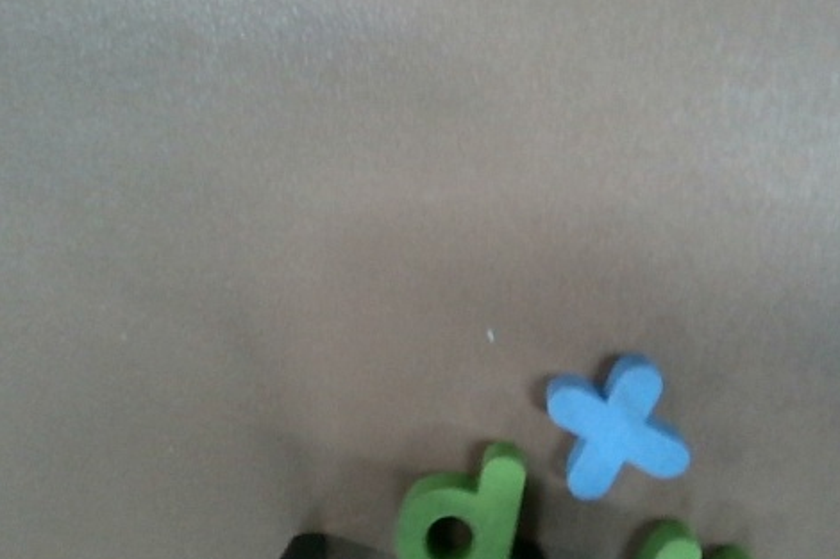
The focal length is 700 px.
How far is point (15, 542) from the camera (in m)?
0.16
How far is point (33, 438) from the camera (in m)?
0.15
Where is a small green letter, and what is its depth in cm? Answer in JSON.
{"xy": [458, 524], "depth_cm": 14.9}
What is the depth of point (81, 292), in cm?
14.1
